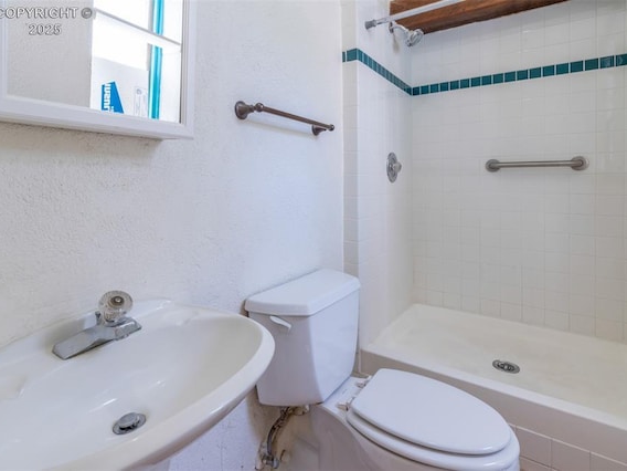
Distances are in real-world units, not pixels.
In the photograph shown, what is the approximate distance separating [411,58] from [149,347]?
223 centimetres

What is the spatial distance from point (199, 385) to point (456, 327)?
1765mm

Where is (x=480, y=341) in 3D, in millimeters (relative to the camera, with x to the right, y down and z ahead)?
(919, 580, 2019)

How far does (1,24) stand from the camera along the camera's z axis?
0.59 m

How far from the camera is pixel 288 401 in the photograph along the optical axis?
120cm

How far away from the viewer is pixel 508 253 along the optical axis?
6.89ft

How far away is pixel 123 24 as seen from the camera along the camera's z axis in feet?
2.64

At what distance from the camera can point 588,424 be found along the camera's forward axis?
124cm

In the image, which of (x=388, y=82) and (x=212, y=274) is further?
(x=388, y=82)

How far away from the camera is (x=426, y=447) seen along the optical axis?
0.98 m

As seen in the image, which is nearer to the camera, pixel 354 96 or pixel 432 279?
pixel 354 96

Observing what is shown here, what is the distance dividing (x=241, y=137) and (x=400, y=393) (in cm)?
97

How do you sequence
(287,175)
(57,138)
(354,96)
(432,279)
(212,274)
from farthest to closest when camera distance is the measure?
(432,279) → (354,96) → (287,175) → (212,274) → (57,138)

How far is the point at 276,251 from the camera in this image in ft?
4.34

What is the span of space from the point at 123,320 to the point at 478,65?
2226 mm

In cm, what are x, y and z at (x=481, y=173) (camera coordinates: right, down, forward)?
(98, -36, 215)

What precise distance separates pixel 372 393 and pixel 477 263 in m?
1.32

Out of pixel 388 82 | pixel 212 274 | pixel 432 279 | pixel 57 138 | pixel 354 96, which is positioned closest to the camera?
pixel 57 138

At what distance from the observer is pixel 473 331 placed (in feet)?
6.93

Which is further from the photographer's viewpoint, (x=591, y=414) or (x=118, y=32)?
(x=591, y=414)

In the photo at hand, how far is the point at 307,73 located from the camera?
1.44 meters

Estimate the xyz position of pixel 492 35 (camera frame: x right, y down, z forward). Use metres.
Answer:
(1.00, -1.12, 2.06)

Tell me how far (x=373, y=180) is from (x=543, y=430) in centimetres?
121
